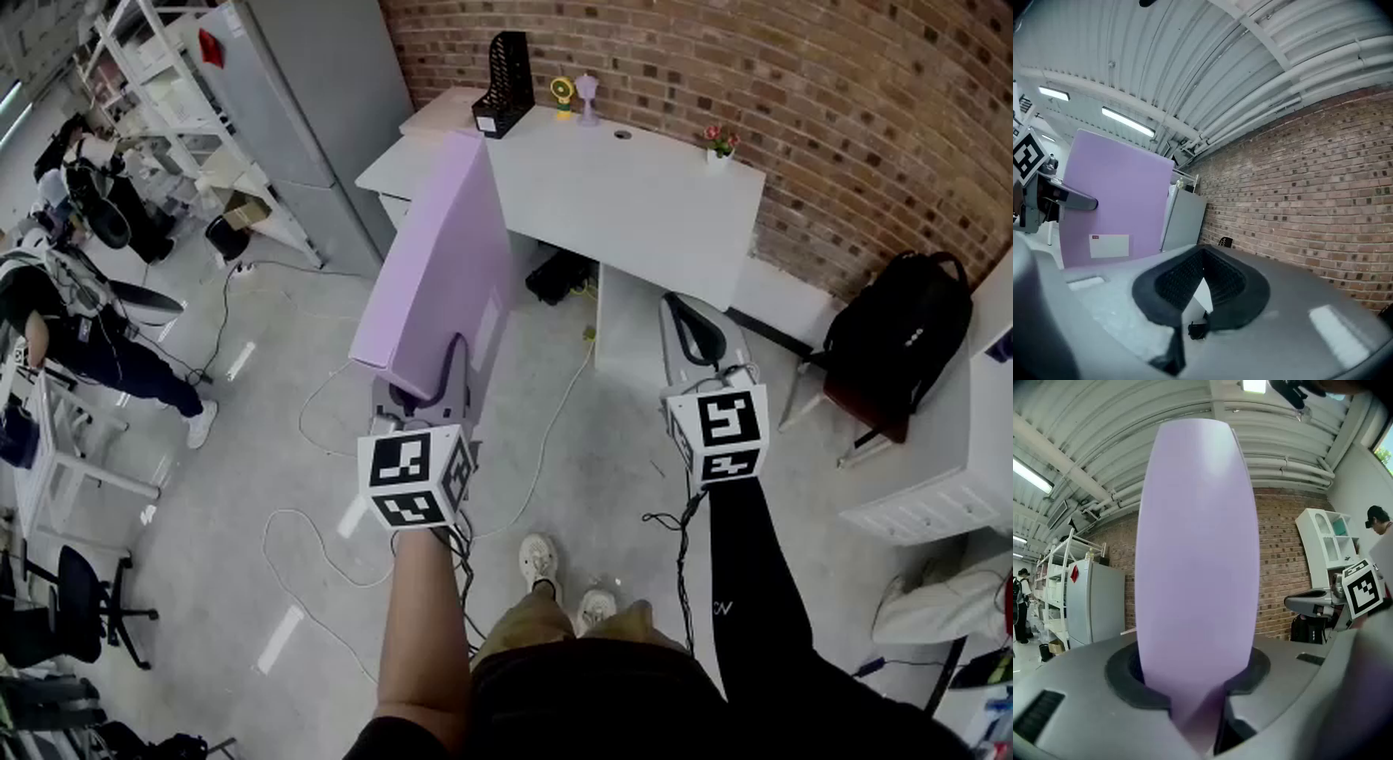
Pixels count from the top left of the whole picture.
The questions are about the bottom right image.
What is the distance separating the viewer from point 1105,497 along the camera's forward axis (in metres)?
1.215

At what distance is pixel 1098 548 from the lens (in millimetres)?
1336

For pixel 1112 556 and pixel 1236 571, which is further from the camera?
pixel 1112 556

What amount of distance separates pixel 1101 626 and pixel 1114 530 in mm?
1560

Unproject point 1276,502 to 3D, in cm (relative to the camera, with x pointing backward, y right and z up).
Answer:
(-129.1, 104.1, 91.7)

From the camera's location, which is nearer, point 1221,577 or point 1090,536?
point 1221,577

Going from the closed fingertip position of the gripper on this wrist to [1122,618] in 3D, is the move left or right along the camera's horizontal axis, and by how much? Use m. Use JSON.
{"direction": "left", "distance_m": 0.981}

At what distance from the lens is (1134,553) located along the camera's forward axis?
4.529ft

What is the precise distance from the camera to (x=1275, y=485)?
4.292 ft

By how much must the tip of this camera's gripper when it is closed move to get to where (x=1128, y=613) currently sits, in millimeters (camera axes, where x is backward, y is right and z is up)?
(-1119, -965, -528)

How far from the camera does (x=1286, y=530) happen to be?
1.208m

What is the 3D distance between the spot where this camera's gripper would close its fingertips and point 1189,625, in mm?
66

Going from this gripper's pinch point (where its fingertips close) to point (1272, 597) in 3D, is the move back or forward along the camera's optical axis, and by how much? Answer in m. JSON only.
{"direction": "forward", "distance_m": 0.989}

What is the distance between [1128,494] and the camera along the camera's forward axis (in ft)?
4.101

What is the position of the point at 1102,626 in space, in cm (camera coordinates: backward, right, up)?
(-80.2, -100.3, -58.1)

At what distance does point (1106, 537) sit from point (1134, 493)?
93.5cm

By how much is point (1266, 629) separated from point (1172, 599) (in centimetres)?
135.9

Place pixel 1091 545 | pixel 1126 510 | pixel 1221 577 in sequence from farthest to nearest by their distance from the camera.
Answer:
pixel 1126 510 > pixel 1091 545 > pixel 1221 577

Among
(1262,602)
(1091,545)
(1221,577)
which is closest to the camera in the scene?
(1221,577)

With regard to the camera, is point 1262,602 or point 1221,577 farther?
point 1262,602

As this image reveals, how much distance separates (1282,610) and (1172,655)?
1399 millimetres

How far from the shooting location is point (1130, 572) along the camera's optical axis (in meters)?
1.331

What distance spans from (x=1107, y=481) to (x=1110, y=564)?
1.372m

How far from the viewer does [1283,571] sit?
1.133 metres

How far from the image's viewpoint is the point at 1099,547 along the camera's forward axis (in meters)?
1.333

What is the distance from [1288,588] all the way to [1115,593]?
1.946 metres

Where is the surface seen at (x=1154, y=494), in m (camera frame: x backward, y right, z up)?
(-0.050, -0.025, 0.041)
